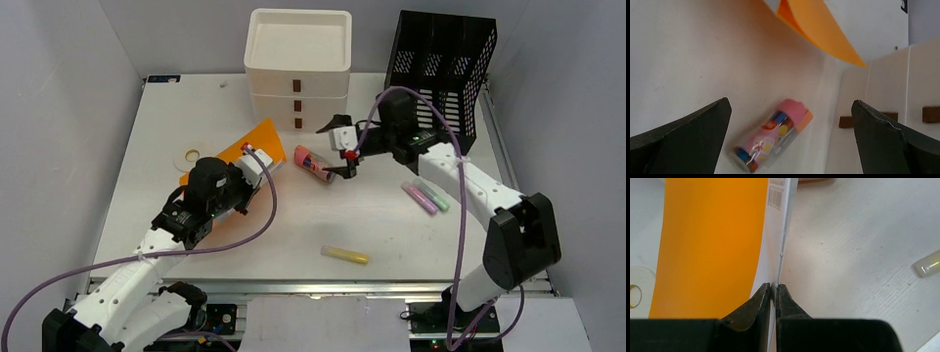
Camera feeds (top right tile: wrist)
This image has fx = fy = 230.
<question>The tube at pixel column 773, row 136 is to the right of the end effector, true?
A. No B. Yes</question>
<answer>A</answer>
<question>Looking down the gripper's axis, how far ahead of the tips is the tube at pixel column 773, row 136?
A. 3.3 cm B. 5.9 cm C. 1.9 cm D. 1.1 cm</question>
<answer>B</answer>
